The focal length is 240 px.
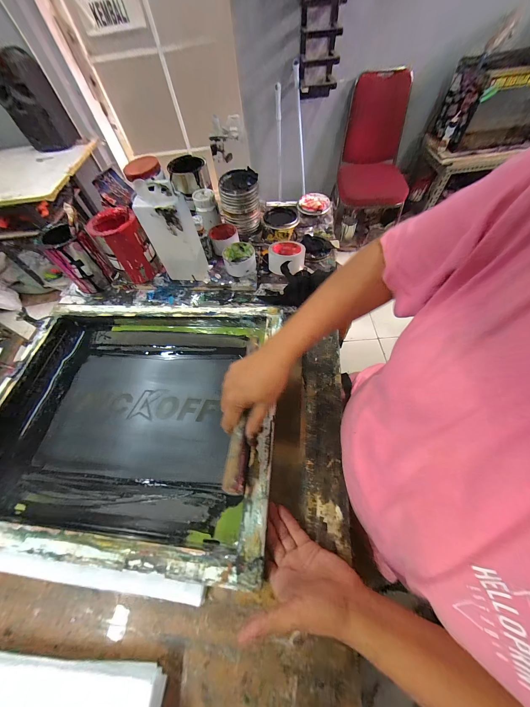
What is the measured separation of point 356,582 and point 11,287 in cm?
265.4

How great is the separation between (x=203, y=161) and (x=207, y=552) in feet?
2.989

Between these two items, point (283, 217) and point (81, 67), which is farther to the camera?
point (81, 67)

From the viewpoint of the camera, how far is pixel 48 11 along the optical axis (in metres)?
1.164

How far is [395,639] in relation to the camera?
0.795 feet

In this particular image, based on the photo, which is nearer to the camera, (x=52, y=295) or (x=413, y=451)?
(x=413, y=451)

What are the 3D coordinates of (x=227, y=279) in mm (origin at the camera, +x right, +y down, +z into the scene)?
(-100, -198, 629)

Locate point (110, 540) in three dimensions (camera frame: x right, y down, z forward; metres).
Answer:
(-0.221, 0.268, 0.338)

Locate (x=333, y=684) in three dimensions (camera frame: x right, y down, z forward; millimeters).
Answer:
(83, 400, 285)

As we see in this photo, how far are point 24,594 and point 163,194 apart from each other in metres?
0.710

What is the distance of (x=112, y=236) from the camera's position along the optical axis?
0.527m

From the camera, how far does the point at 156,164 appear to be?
0.644m

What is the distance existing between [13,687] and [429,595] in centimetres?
48.2

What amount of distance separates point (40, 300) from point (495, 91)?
3229mm

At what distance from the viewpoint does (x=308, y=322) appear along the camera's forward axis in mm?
332

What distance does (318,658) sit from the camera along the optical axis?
302 millimetres

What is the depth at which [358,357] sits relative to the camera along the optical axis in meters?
1.547

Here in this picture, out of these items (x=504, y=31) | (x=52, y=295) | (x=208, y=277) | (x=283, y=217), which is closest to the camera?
(x=208, y=277)

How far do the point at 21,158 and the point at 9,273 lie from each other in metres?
0.797

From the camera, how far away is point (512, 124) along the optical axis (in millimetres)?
1323

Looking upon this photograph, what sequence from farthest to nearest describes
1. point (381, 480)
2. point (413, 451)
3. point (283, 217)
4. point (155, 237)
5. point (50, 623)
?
point (283, 217)
point (155, 237)
point (50, 623)
point (381, 480)
point (413, 451)

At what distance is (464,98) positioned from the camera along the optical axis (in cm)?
126.1

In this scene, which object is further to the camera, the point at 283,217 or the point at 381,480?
the point at 283,217
